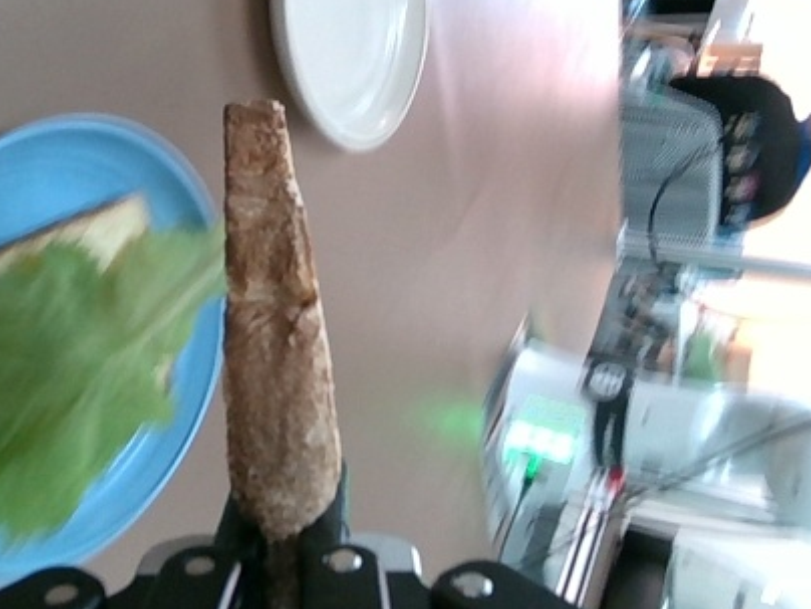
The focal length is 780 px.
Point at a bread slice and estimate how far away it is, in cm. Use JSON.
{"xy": [280, 392], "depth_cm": 13.4}
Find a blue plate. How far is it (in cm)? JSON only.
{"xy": [51, 169], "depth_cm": 34.5}
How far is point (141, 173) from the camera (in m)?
0.384
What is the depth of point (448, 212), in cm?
77.5
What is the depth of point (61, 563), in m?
0.357
